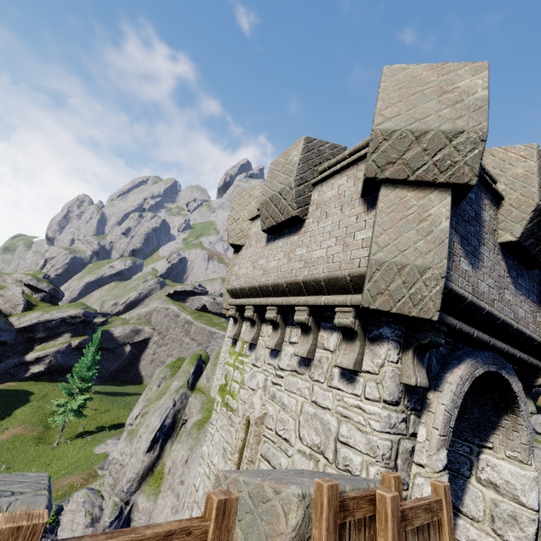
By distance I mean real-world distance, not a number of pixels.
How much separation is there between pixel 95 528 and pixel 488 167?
23196mm

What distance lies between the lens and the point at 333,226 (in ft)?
15.1

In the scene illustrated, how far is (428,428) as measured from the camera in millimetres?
3604

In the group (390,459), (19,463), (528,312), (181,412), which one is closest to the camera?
(390,459)

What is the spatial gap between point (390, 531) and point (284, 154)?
621 cm

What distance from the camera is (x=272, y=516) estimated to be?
2279 mm

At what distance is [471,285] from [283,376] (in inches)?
135

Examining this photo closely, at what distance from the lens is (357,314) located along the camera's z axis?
3.86 meters

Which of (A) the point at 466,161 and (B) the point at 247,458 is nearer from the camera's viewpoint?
(A) the point at 466,161

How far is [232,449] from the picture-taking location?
5.73 meters

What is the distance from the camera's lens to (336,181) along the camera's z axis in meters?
4.98

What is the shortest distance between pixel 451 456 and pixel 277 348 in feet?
14.6

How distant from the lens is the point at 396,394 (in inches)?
138

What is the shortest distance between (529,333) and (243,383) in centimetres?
556

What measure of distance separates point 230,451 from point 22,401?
162 ft

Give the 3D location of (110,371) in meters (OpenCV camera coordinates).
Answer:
(-32.77, 20.67, 55.34)

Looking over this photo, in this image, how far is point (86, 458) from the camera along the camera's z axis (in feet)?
85.4

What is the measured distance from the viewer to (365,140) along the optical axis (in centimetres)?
469

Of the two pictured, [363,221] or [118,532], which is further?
[363,221]

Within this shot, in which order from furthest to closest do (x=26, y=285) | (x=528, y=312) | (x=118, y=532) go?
(x=26, y=285) → (x=528, y=312) → (x=118, y=532)

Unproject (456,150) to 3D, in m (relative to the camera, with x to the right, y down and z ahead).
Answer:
(2.37, -1.53, 3.44)

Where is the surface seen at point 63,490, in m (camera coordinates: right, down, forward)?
(-14.79, 15.76, 19.36)

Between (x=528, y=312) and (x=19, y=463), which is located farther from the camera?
(x=19, y=463)
